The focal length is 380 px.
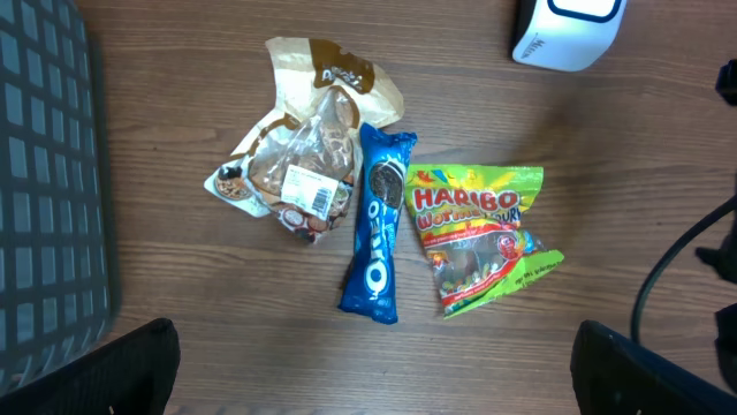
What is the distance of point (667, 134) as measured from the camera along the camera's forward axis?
433mm

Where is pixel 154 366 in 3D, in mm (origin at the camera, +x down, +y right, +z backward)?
(36, -50, -85)

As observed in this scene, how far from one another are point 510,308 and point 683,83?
0.340 m

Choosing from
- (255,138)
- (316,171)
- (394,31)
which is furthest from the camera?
(394,31)

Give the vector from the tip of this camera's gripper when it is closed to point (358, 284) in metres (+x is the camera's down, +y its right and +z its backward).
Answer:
(0.039, -0.010, -0.264)

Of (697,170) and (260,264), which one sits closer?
(260,264)

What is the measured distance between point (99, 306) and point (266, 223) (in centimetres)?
16.2

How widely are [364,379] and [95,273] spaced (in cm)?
27.2

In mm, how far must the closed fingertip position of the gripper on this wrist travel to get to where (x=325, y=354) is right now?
320

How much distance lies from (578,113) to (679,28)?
171 millimetres

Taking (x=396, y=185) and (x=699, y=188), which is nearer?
(x=396, y=185)

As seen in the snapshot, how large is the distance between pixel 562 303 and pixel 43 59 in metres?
0.530

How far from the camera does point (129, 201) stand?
388mm

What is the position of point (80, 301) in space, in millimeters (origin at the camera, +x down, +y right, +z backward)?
(74, -232, -296)

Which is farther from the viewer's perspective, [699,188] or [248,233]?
[699,188]

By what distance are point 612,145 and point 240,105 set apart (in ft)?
1.385

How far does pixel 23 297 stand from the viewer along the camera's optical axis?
23.9cm

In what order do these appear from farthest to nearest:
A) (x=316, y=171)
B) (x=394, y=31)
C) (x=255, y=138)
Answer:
1. (x=394, y=31)
2. (x=255, y=138)
3. (x=316, y=171)

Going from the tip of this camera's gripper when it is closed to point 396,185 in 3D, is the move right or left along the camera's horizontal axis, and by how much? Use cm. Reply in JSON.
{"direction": "right", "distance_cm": 2.7}

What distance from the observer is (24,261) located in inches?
9.59

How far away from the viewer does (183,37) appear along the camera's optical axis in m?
0.405

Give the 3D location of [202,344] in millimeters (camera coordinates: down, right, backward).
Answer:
(139, -173, -382)

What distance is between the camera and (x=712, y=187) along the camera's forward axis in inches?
17.00

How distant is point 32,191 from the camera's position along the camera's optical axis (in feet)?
0.847

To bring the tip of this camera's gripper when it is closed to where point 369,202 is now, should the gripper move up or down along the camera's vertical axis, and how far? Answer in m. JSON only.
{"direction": "up", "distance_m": 0.040}

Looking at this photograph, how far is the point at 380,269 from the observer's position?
0.356 metres

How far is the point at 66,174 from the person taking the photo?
0.297 meters
